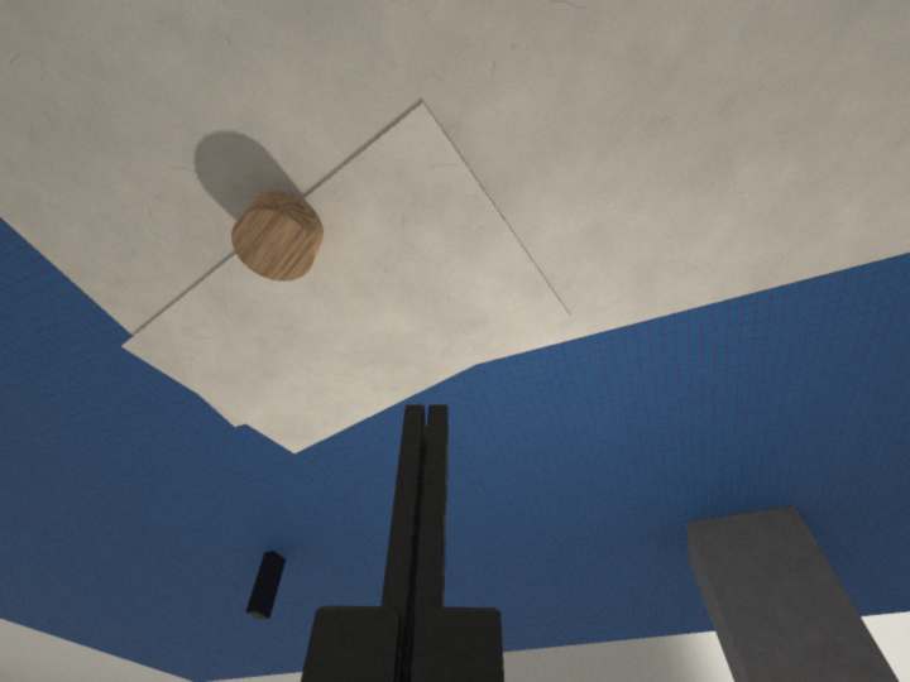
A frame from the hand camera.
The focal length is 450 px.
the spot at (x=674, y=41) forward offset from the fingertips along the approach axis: 9.2 inches
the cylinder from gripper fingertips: 9.3 inches
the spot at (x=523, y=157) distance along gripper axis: 9.2 inches
